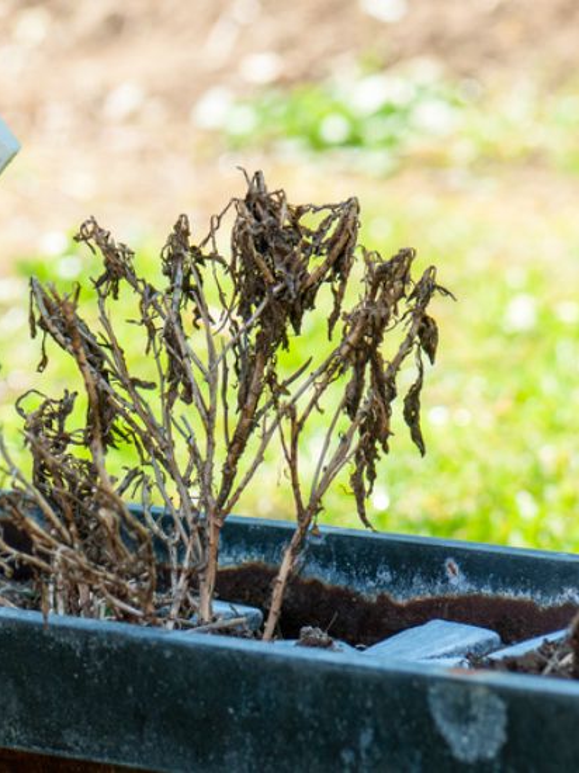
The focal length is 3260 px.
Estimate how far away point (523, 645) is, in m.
1.029
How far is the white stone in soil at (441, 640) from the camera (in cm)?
104.4
